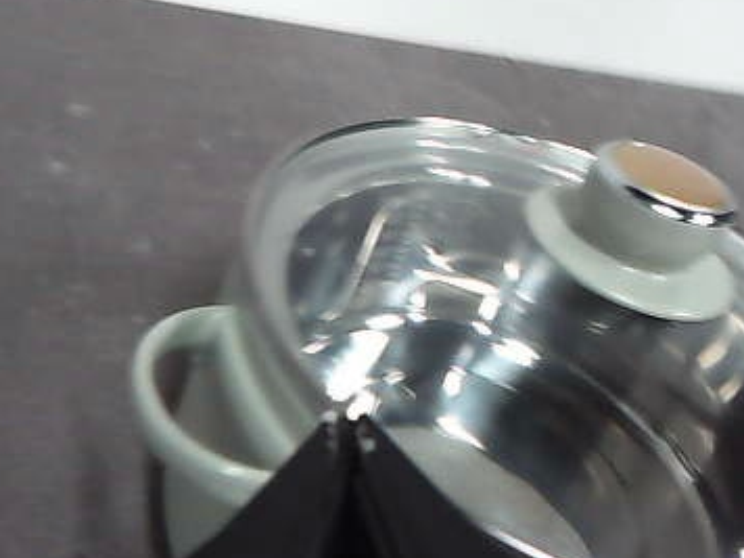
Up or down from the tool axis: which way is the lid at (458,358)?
Down.
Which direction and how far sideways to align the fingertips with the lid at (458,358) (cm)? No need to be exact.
5 cm right.
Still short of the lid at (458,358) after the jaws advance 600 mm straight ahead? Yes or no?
No
